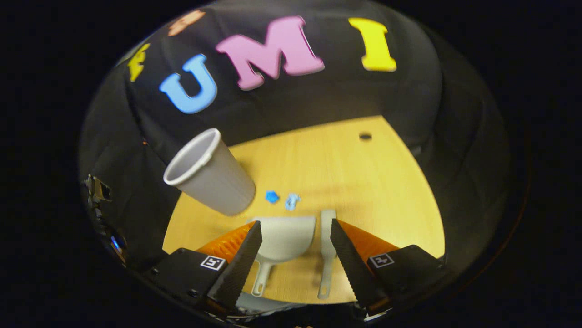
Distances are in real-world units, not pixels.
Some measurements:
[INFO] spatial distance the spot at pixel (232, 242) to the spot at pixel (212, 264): 4 centimetres
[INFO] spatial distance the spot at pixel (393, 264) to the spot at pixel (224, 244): 12 centimetres
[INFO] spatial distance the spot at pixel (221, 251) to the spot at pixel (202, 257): 2 centimetres
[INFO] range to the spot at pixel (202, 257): 7 centimetres
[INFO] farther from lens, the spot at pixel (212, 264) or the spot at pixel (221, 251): the spot at pixel (221, 251)
